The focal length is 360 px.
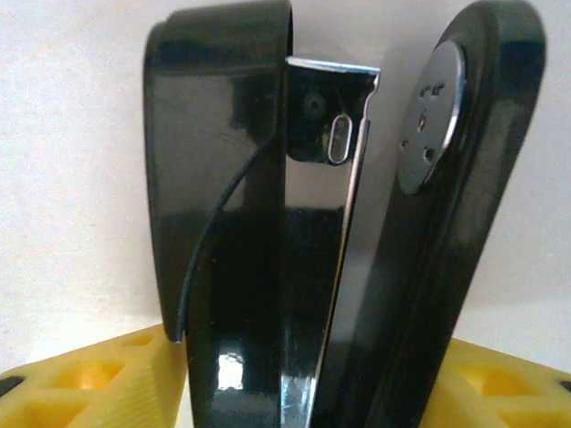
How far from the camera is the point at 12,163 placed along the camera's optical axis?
0.283ft

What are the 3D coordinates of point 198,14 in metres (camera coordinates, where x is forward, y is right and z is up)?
(0.059, -0.014, 0.033)

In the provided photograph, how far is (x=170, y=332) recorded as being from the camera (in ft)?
0.23

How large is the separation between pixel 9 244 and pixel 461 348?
0.371ft

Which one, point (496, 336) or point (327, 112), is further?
point (496, 336)

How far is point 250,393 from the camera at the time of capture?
0.08 metres

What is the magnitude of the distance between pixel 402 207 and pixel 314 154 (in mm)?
25

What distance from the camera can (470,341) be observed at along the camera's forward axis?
0.10m

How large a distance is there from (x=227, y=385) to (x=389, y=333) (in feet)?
0.12

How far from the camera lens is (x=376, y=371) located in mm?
69

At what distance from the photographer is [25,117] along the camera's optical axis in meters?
0.08

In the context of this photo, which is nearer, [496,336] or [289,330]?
[289,330]

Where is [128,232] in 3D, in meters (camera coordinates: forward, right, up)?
(0.092, -0.041, -0.005)

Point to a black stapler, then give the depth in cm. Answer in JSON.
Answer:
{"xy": [221, 222], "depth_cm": 6.4}

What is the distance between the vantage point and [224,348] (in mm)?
73

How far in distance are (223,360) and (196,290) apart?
1.7 cm

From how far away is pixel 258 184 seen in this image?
6.2cm
